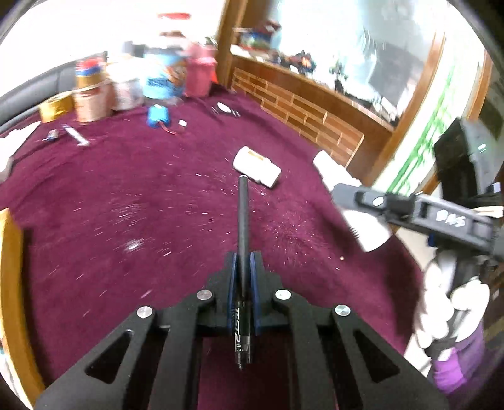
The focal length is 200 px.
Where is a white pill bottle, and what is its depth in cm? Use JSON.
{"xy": [257, 169], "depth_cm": 23.9}
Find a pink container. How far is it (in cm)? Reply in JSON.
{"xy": [198, 74], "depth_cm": 37.8}
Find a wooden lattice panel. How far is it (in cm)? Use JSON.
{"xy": [299, 110], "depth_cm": 87.3}
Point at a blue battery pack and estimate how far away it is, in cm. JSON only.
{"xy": [159, 117], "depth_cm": 30.7}
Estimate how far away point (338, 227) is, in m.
0.243
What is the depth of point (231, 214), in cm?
21.7
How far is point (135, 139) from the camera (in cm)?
27.2
